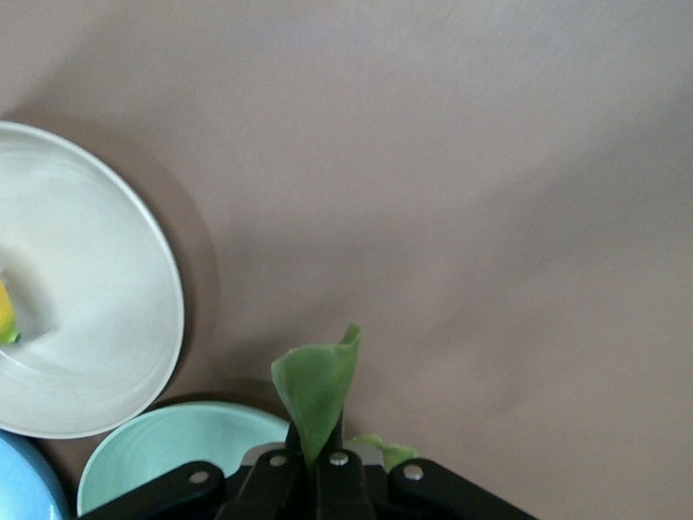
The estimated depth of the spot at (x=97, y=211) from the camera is 27 centimeters.
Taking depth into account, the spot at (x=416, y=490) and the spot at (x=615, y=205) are 21 centimeters apart.
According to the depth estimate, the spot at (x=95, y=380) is 31 centimeters from the camera.
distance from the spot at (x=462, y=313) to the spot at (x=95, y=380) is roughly 25 centimeters
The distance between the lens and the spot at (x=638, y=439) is 28 centimeters.
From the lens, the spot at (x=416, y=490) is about 10 centimeters away.
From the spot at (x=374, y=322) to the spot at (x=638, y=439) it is 18 centimeters.
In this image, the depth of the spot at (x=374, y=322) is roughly 28 centimeters.
